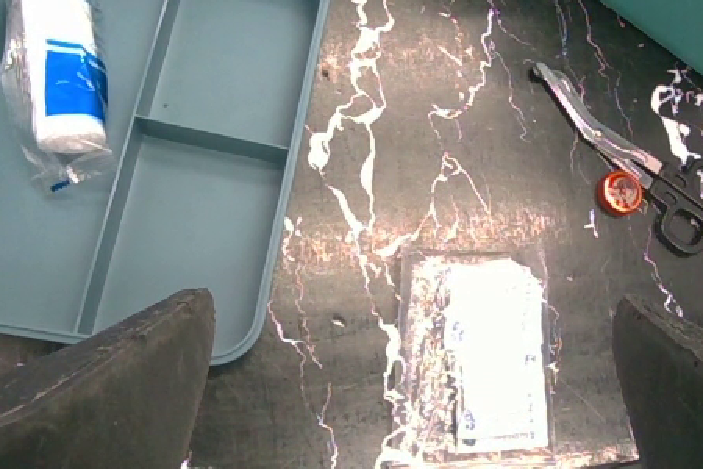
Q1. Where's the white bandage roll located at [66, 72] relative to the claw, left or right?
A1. I'd say left.

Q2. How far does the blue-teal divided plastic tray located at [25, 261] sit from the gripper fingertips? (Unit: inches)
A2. 9.7 in.

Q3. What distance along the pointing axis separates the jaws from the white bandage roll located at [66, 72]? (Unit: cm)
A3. I'd say 17.0 cm.

